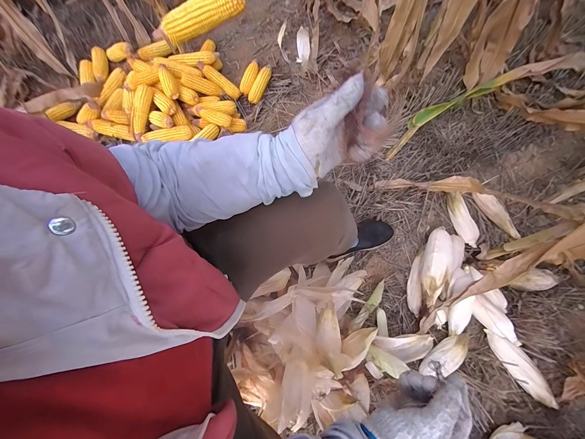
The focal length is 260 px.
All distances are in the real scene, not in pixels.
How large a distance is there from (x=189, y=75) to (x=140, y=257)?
1008 millimetres

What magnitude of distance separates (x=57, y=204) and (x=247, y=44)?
4.058ft

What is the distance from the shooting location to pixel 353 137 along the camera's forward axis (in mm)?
343

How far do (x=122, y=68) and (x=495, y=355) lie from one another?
1698 mm

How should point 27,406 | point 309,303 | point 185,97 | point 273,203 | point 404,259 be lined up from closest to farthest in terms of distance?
point 27,406
point 273,203
point 309,303
point 404,259
point 185,97

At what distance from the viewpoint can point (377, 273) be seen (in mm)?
850

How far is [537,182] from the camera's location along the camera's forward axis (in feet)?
3.135

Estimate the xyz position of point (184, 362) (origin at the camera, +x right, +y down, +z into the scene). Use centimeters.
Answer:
(-12.2, 16.2, 29.3)

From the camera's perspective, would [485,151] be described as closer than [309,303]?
No

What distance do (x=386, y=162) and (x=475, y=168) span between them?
1.043 ft

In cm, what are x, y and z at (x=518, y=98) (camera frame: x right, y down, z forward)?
(82.5, -44.0, 94.1)

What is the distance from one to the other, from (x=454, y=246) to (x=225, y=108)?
0.959m

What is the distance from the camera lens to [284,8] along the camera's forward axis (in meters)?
1.213

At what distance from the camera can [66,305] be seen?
0.139m

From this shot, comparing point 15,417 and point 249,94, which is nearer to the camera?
point 15,417

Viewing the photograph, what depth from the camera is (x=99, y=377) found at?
0.191m

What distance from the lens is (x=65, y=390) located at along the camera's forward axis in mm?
168

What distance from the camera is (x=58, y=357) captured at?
141 mm

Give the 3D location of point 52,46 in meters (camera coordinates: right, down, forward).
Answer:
(-1.035, -0.745, 1.114)

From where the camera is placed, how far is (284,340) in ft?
2.183

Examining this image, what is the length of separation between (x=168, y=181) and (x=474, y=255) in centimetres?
92.3

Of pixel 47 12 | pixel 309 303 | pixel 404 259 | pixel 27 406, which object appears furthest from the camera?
pixel 47 12
